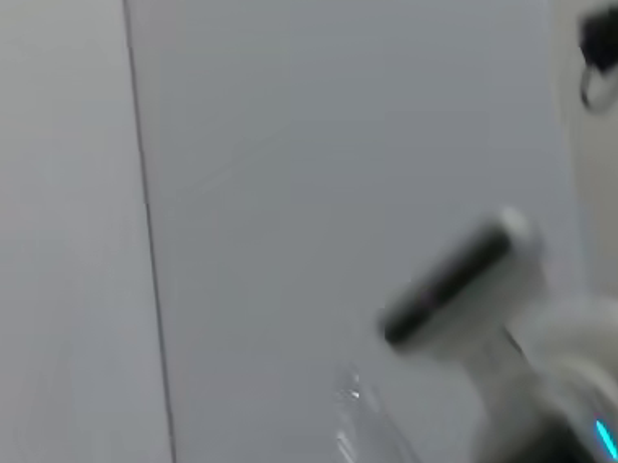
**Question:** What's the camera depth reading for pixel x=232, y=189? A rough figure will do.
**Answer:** ~0.95 m.

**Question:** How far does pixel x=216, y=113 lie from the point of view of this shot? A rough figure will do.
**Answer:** ~0.96 m.

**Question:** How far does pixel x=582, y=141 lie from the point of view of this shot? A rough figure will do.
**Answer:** ~1.90 m.

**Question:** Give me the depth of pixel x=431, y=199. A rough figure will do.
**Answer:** ~0.92 m.

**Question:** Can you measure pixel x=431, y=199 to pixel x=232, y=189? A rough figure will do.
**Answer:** ~0.19 m.

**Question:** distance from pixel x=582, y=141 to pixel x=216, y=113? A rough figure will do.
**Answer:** ~1.12 m.

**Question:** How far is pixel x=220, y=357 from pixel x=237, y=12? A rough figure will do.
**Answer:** ~0.33 m.

